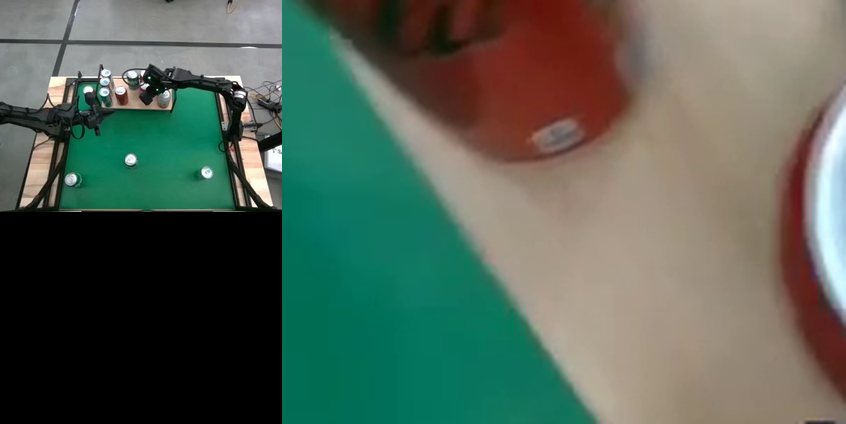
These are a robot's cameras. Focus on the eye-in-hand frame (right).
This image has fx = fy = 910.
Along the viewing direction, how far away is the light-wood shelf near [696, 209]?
In this image, the depth of the light-wood shelf near [696, 209] is roughly 24.4 cm.
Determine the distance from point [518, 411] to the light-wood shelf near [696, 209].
The estimated distance from the light-wood shelf near [696, 209] to point [518, 411] is 9.0 cm.
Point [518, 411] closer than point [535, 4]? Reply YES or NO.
NO.
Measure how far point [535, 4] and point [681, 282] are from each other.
Between point [535, 4] and point [681, 282], the distance is 8.4 cm.
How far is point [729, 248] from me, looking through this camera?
Point [729, 248] has a depth from the camera of 23.9 cm.
